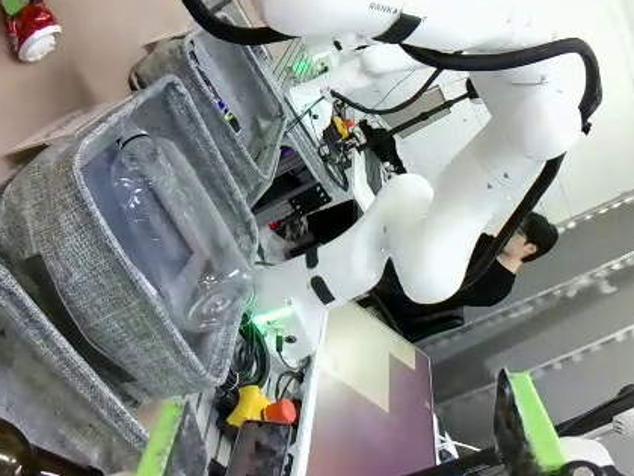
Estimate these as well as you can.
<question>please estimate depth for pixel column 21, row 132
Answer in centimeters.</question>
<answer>44.8 cm</answer>
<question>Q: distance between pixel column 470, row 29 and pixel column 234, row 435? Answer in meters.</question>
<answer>0.643 m</answer>
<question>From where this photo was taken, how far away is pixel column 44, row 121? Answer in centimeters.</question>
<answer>48.3 cm</answer>
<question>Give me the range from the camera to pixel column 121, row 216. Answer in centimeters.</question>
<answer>52.0 cm</answer>
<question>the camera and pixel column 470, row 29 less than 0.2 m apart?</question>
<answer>no</answer>
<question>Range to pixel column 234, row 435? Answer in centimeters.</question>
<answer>78.5 cm</answer>
